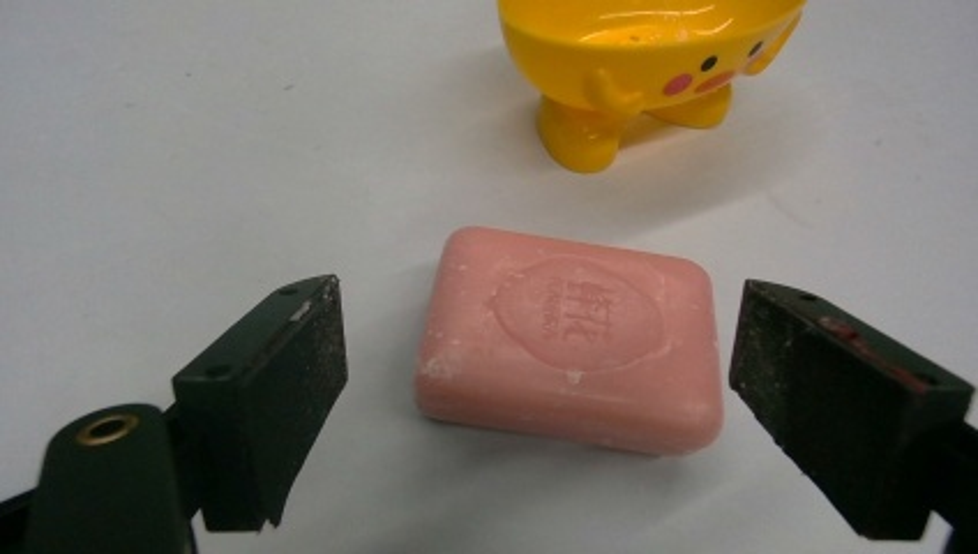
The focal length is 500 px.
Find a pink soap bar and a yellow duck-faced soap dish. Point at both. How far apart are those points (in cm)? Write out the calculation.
Pink soap bar: pixel (568, 347), depth ≈ 12.2 cm
Yellow duck-faced soap dish: pixel (623, 58), depth ≈ 14.8 cm
Offset across the image ≈ 8.5 cm
Depth offset = 14.8 - 12.2 = 2.6 cm
Total distance = √(offset across the image² + depth offset²) = √(8.5² + 2.6²) = 8.9 cm
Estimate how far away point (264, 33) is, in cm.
23.3
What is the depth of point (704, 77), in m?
0.163
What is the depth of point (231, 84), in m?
0.212
